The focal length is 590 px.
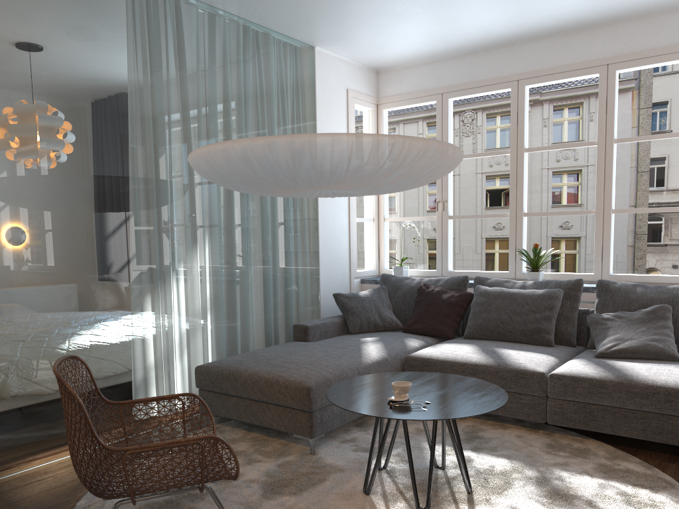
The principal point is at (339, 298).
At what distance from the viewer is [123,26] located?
346cm

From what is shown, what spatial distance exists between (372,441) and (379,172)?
1.26 m

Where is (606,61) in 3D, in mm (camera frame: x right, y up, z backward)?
(2018, 1790, -4435)

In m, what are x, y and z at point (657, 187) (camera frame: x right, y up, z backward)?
(28.65, 10.04, -52.84)

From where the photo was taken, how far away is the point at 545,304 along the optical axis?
4106mm

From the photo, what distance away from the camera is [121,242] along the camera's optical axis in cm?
352

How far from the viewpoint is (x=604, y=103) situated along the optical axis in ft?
14.7

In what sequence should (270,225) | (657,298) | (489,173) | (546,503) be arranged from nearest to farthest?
1. (546,503)
2. (657,298)
3. (270,225)
4. (489,173)

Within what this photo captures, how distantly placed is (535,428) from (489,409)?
1329mm

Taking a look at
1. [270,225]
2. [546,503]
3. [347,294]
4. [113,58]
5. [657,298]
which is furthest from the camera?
[347,294]

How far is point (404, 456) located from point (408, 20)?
3126 mm

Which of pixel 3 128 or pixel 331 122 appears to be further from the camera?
pixel 331 122

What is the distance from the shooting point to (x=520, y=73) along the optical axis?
15.8 ft

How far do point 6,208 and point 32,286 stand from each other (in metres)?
0.42

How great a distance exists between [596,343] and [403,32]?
275cm

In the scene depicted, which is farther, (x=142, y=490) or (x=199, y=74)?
(x=199, y=74)

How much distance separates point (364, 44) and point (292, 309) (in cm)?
227

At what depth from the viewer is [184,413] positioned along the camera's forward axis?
291 centimetres

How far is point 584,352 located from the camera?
12.7 ft

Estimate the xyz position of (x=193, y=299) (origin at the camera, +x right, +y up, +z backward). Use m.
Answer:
(-0.99, -0.01, -3.98)

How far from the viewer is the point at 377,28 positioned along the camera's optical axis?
447 cm

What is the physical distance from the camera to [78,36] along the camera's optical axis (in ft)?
10.6

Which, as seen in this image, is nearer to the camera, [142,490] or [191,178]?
[142,490]
